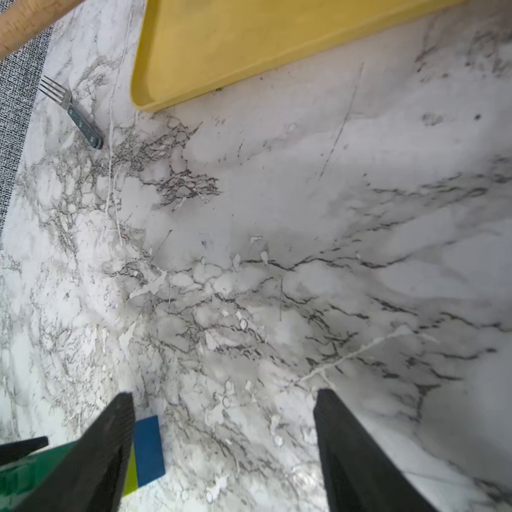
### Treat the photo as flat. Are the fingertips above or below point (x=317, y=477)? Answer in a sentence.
The fingertips appear above point (x=317, y=477) in the photo.

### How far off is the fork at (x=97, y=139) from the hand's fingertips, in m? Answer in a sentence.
The straight-line distance between the gripper tips and the fork at (x=97, y=139) is 0.309 meters.

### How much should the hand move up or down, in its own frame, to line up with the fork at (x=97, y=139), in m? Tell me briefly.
Go 0.046 meters up.

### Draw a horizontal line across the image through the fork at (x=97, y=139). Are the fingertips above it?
No.

